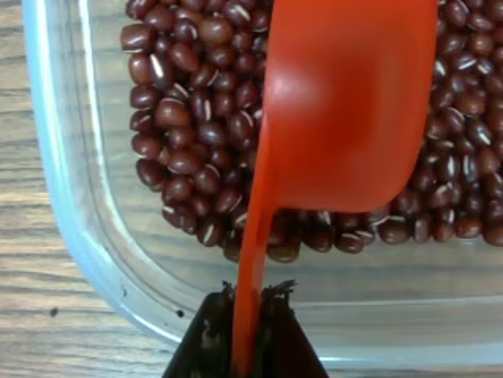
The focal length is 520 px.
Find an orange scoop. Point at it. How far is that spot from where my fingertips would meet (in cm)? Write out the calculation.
Where the fingertips would meet: at (257, 322), depth ≈ 9.5 cm
Orange scoop: at (355, 11), depth ≈ 9.1 cm
Forward = object depth - fingertip depth = 9.1 - 9.5 = -0.4 cm
Right of the fingertips ≈ 1.7 cm
Down from the fingertips ≈ -5.6 cm
Distance = √(forward² + right² + down²) = √((-0.4)² + 1.7² + (-5.6)²) = 5.9 cm
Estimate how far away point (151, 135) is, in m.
0.138
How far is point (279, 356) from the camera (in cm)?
6.9
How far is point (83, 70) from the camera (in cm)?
16.5
